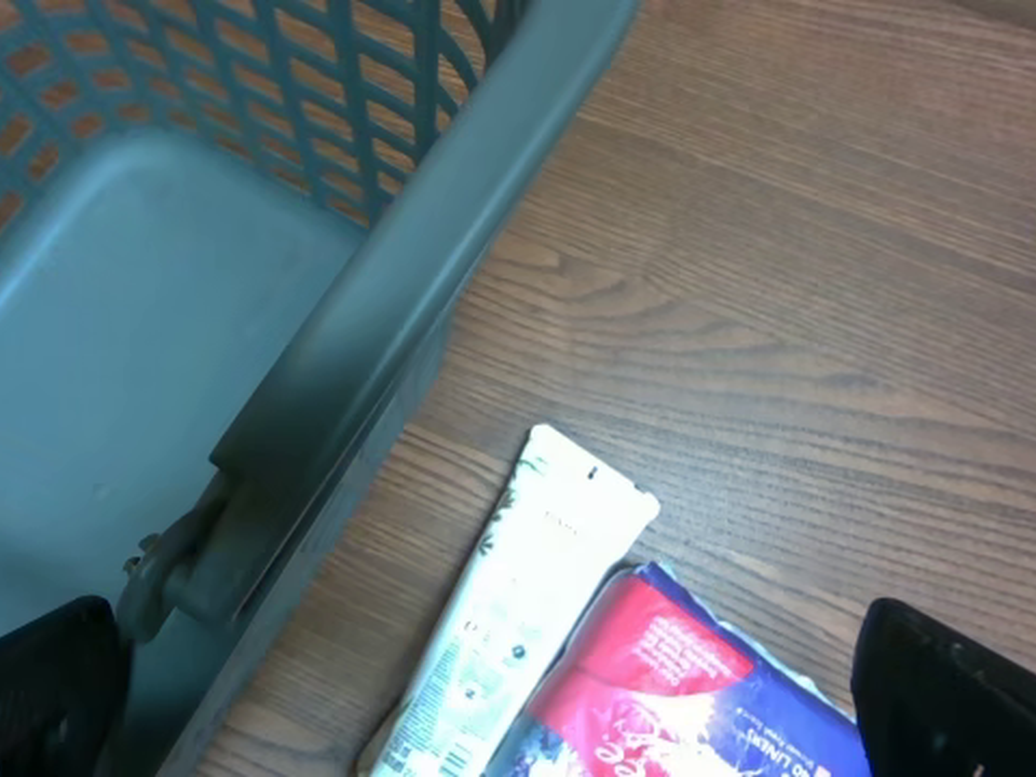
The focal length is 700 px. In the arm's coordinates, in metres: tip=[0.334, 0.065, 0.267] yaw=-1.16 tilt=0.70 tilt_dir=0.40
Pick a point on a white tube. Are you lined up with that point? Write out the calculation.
White tube: at (506, 616)
Going straight down, the gripper lands at: (464, 583)
Error right in the picture: about 0.020 m
Error up in the picture: about -0.015 m
Picture right, in the arm's axes = (cos(yaw), sin(yaw)) = (cos(-1.16), sin(-1.16)) = (0.399, -0.917)
Picture up, in the arm's axes = (-sin(yaw), cos(yaw)) = (0.917, 0.399)
Move = error right * picture right + error up * picture up = 0.020 * (0.399, -0.917) + (-0.015) * (0.917, 0.399) = (-0.006, -0.024) m
New position = tip + move = (0.334, 0.065) + (-0.006, -0.024) = (0.328, 0.041) m
Distance to move = sqrt((-0.006)^2 + (-0.024)^2) = 0.025 m
Lined up (within 0.02 m)? 0.025 >= 0.02, so no
